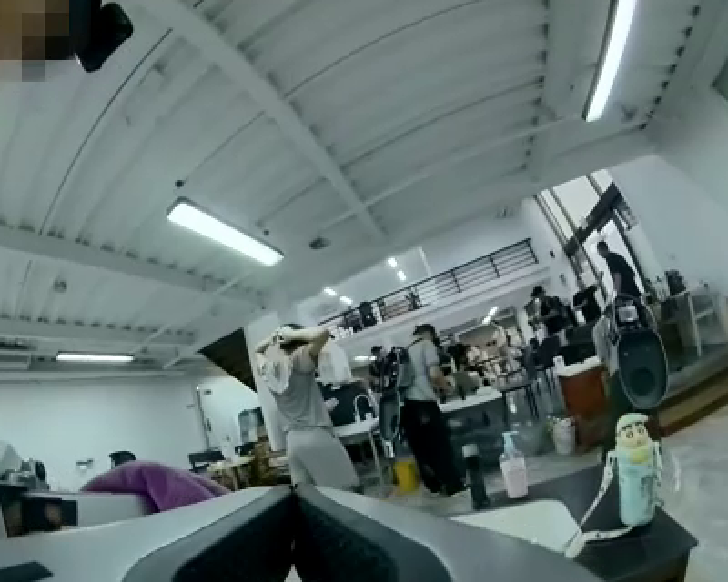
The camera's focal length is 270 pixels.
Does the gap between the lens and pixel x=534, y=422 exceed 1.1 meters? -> Yep.
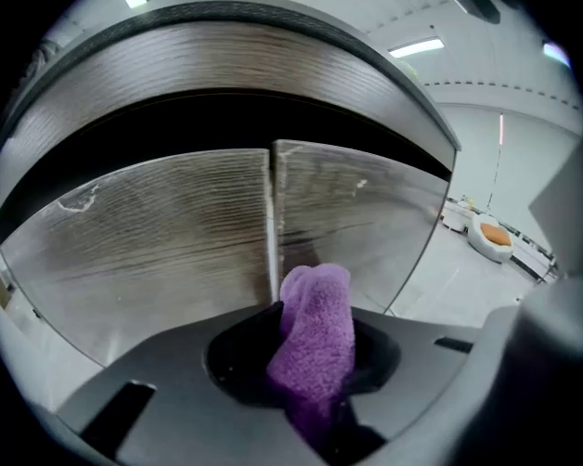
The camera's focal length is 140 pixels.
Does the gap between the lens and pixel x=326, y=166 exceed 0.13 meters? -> Nope.
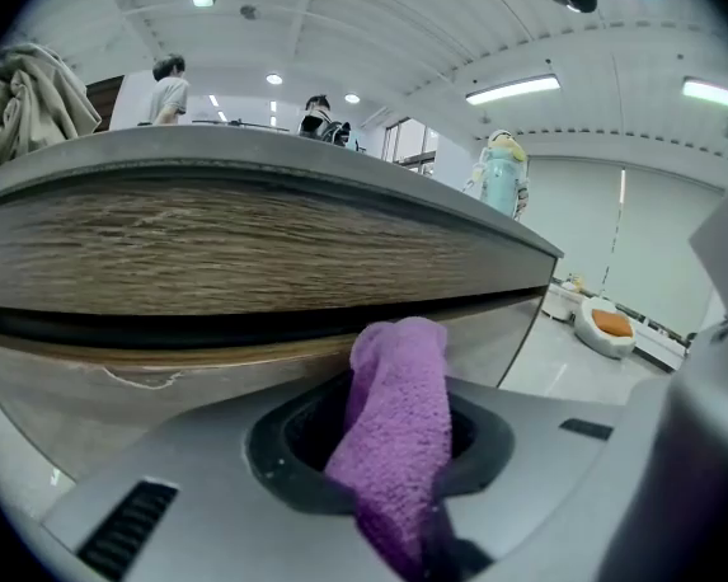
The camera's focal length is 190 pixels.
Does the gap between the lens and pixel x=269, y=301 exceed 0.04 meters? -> Yep.
